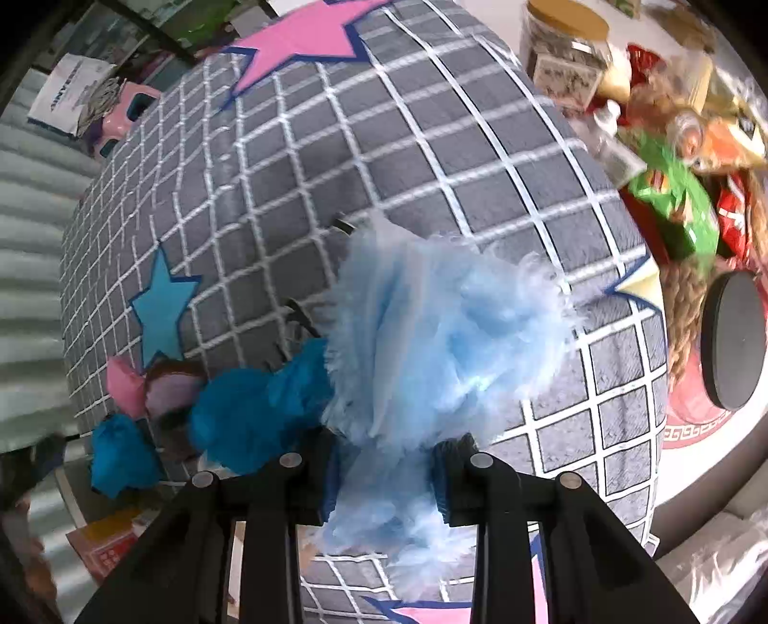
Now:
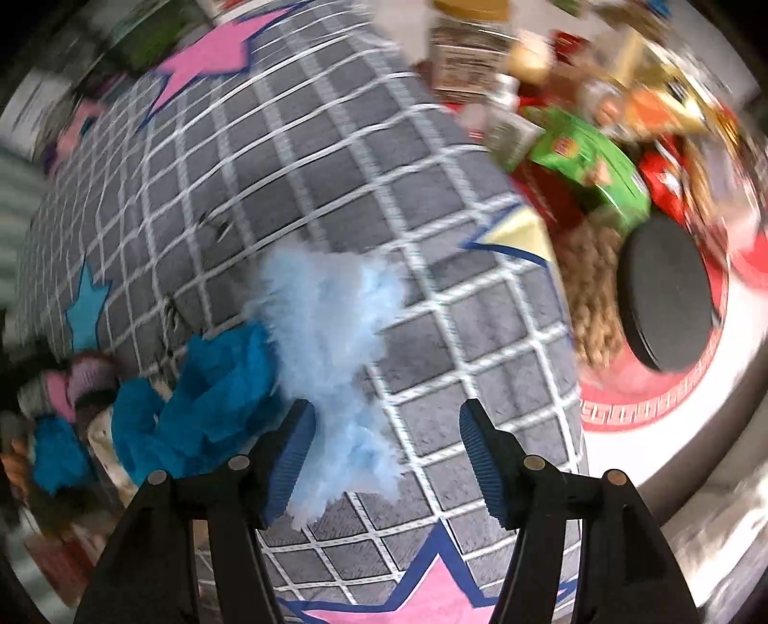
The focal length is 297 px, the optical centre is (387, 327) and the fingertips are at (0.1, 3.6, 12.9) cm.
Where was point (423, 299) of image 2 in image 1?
[575, 339]
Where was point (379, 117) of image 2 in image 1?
[530, 145]
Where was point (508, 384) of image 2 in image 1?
[622, 413]
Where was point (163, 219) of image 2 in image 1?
[276, 213]
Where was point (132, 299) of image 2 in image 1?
[232, 299]
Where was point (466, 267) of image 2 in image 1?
[607, 312]
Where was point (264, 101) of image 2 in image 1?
[395, 97]
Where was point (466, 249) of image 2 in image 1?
[607, 295]
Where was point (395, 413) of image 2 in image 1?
[535, 436]
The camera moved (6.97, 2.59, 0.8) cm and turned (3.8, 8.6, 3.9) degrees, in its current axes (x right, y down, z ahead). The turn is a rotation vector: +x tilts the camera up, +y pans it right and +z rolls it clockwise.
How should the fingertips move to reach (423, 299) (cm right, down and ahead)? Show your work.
Same point in image 1: (575, 339)
Lens distortion: too large to triangulate
Estimated depth: about 16.4 cm
Right of the camera = (x - centre x) * depth / focal length = (423 - 387) * 16.4 / 297 = 2.0 cm
Down from the camera = (y - centre y) * depth / focal length = (299 - 327) * 16.4 / 297 = -1.5 cm
From the fingertips = (right, down, depth) - fingertips = (2.0, -1.5, 16.4) - (0.1, 3.6, 12.9) = (1.9, -5.1, 3.5) cm
Between the fingers? no
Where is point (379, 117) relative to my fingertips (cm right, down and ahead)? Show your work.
Same point in image 1: (530, 145)
Lens distortion: too large to triangulate
Estimated depth: about 16.1 cm
Right of the camera: about -0.5 cm
Down from the camera: about -13.9 cm
From the fingertips = (right, down, depth) - fingertips = (-0.5, -13.9, 16.1) - (0.1, 3.6, 12.9) = (-0.6, -17.5, 3.2) cm
Between the fingers? no
